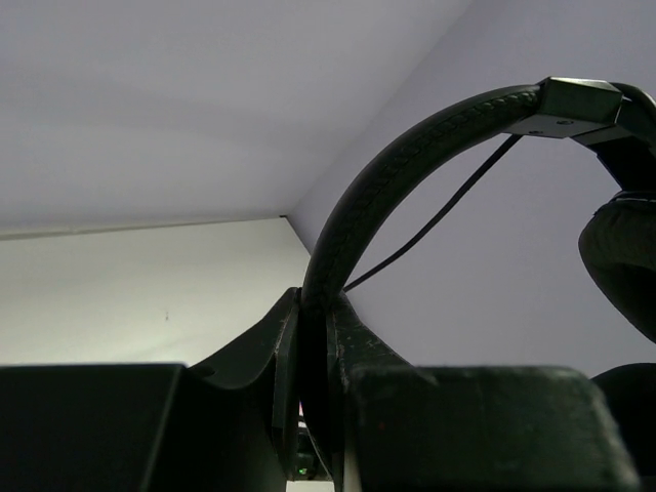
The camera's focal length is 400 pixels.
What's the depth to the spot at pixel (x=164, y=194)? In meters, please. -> Estimated at 0.744 m.
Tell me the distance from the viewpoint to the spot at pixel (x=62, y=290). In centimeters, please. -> Close to 60.4 cm.
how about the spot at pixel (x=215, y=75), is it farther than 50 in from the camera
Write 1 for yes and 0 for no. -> 0
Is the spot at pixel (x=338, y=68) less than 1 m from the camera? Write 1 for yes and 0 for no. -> 1
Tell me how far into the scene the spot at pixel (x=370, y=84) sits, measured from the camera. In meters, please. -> It's about 0.821 m away.
